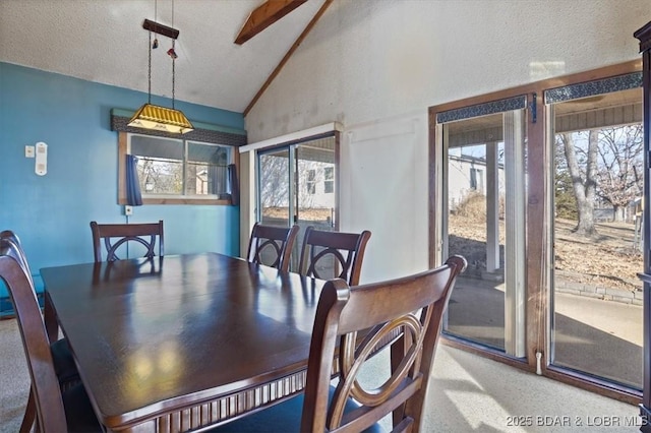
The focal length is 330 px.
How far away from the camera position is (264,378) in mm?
775

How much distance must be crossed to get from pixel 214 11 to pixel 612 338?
439cm

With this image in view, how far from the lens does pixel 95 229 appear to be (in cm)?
234

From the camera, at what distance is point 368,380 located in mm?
2205

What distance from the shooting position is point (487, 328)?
2.61m

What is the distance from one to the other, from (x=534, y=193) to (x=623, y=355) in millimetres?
1120

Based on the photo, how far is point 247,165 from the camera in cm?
496

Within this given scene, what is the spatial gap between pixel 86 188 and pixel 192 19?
2.22 m

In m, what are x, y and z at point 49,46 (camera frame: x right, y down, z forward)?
(-2.76, -1.70, 3.35)

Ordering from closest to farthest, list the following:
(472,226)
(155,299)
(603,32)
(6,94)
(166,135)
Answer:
1. (155,299)
2. (603,32)
3. (472,226)
4. (6,94)
5. (166,135)

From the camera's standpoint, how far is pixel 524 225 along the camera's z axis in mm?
2373

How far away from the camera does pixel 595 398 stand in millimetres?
1977

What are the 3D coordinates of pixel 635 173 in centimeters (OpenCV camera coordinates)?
(185, -26, 200)

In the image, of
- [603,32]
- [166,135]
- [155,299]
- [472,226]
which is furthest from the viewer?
[166,135]

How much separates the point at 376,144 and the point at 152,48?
2677 millimetres

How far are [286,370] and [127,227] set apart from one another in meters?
2.26

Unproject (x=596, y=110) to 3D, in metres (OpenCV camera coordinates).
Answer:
(1.73, -0.68, 2.13)

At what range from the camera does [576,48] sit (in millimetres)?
2107

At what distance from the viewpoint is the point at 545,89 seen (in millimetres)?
2229

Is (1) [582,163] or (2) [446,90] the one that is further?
(2) [446,90]

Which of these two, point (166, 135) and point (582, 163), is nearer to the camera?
point (582, 163)

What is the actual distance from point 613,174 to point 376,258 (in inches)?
75.2

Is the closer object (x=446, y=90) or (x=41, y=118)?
(x=446, y=90)
